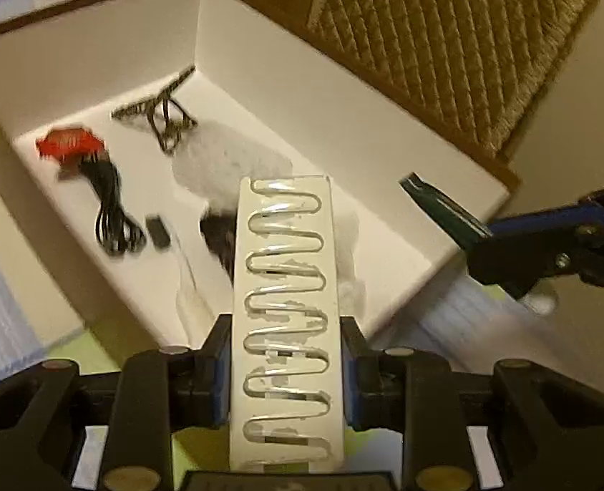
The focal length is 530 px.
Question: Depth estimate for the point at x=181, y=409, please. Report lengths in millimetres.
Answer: The point at x=181, y=409 sits about 106 millimetres away.

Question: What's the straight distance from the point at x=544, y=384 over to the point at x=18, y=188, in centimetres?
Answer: Somewhere around 29.9 centimetres.

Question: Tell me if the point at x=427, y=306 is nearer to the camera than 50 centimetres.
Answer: Yep

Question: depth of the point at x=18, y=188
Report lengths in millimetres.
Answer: The depth is 288 millimetres.

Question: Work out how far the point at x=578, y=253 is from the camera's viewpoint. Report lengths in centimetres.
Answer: 17.1 centimetres, roughly.

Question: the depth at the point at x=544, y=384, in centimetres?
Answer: It's about 8.9 centimetres away.

